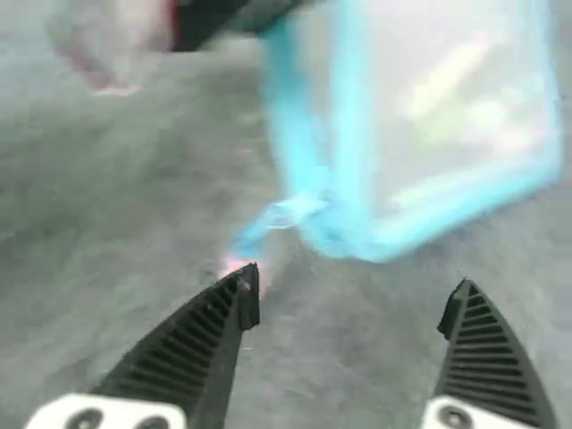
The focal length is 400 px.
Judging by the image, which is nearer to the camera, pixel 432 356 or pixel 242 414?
pixel 242 414

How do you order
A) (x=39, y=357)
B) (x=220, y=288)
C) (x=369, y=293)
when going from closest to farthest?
(x=220, y=288) < (x=39, y=357) < (x=369, y=293)

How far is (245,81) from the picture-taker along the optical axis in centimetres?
23.2

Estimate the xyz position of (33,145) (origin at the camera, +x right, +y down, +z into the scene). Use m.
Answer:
(-0.132, -0.035, 0.205)

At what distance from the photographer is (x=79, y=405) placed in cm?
7.2

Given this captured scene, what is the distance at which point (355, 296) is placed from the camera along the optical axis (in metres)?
0.236

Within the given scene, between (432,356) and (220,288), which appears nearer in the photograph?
(220,288)

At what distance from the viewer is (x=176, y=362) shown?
0.088 meters

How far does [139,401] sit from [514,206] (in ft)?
0.851

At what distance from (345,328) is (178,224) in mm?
111

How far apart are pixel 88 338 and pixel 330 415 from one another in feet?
0.444

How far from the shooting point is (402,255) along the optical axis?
245 millimetres

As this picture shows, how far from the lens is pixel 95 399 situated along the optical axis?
0.241 ft

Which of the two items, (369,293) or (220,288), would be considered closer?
(220,288)

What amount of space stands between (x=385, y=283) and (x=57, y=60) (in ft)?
0.714

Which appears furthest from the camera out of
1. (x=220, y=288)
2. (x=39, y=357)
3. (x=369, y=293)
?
(x=369, y=293)

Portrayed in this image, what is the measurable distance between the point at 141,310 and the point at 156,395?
5.55 inches

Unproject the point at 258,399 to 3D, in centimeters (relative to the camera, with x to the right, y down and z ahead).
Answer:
(-2.0, 10.0, 21.9)

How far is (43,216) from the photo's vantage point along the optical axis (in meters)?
0.203

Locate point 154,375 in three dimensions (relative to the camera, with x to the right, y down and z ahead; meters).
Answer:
(-0.029, 0.033, 0.084)

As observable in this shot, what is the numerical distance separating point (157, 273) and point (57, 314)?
0.166 feet

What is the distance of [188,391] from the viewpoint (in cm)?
8.2

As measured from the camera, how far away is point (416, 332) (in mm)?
242
